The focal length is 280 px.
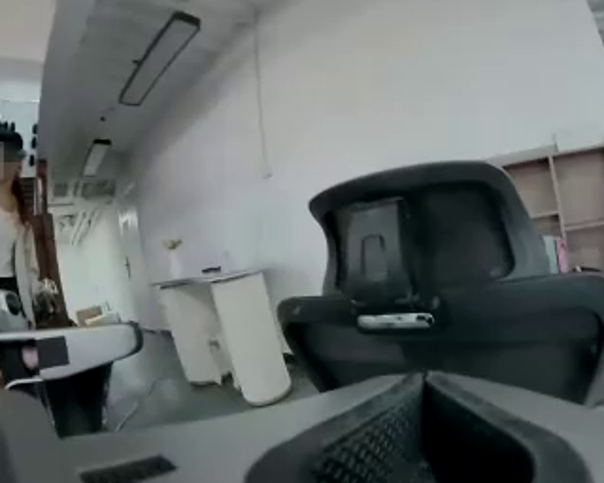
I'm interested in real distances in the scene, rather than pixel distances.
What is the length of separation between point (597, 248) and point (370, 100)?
1.228 m

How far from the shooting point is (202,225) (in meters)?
2.580

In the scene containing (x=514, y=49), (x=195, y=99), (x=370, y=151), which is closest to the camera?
(x=514, y=49)

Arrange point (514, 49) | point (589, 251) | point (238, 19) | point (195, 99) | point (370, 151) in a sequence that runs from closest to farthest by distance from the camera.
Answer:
1. point (589, 251)
2. point (514, 49)
3. point (370, 151)
4. point (238, 19)
5. point (195, 99)

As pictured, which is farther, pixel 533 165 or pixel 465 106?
pixel 465 106

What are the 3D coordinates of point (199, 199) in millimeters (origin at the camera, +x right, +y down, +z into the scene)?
(-887, -351, 2577)

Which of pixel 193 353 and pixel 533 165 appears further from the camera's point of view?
pixel 193 353

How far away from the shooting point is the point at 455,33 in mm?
965

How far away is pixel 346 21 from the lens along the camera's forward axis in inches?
54.02

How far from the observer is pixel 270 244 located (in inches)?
77.24

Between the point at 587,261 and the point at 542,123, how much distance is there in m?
0.578

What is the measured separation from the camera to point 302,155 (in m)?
1.671

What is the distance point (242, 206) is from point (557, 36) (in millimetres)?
2085

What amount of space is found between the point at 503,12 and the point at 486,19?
8.4 centimetres

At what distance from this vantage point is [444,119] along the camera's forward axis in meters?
1.060

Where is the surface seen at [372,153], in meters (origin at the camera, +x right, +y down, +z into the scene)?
(0.324, -0.432, 1.339)

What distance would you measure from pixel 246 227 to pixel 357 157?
1.031 m

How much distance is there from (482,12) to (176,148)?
9.140 ft

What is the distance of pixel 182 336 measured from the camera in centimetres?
197.1

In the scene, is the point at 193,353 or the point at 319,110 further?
the point at 193,353

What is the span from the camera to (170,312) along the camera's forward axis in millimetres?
1973

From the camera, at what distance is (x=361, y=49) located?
132.3 centimetres

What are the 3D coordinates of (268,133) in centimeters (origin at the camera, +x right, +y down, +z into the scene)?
(-23.8, -68.7, 186.8)
